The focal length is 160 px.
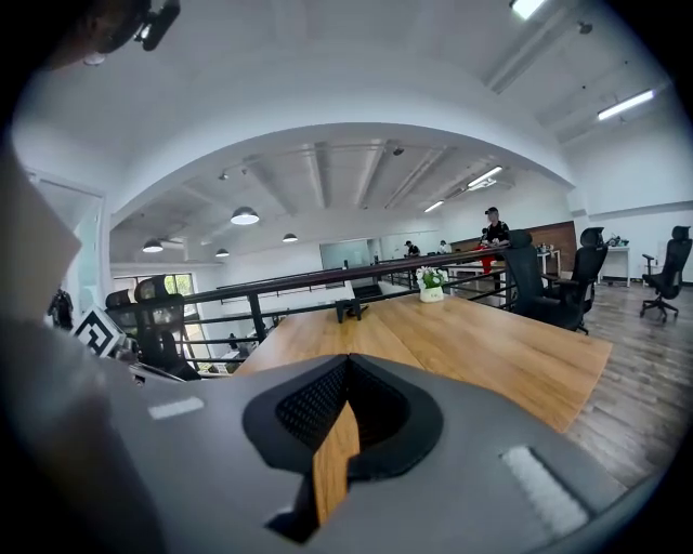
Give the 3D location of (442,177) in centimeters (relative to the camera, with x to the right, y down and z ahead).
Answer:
(297.3, -307.7, 438.9)

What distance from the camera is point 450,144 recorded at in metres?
1.30

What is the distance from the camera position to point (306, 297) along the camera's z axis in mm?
6739

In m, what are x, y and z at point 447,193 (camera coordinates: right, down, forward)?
(3.636, -2.994, 5.166)

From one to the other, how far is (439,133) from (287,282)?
1.91m

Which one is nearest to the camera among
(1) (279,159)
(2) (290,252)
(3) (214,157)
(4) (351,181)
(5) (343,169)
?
(3) (214,157)

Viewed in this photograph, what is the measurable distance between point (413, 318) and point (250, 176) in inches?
182.80

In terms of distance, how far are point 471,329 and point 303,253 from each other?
660.8cm

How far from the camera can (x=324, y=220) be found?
663.1cm

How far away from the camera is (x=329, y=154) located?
335.5cm

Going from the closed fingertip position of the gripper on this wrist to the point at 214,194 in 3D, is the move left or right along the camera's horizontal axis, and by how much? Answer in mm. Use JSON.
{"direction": "left", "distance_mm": 3665}

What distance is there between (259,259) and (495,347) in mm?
7305

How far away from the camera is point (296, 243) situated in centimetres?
652.8

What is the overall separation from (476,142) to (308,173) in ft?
13.09

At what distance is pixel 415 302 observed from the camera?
2.947ft

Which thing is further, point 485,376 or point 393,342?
point 393,342

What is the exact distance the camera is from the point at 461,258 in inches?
53.35

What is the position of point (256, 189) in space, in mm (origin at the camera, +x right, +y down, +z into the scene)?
(-2650, -2391, 3984)

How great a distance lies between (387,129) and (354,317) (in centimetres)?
154.2

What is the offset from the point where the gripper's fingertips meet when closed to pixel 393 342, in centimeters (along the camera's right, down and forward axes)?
(15.3, 17.5, 40.3)

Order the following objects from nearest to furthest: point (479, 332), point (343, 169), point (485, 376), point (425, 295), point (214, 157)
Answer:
point (485, 376)
point (479, 332)
point (425, 295)
point (214, 157)
point (343, 169)

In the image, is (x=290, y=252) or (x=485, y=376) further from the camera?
(x=290, y=252)

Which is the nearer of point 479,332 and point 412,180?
point 479,332

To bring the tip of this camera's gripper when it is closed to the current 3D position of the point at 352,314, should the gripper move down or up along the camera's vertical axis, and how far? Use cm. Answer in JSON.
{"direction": "down", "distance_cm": 16.2}

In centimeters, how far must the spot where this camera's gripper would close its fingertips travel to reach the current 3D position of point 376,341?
47.6

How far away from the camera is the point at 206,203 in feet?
12.13

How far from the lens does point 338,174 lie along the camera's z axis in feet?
14.22
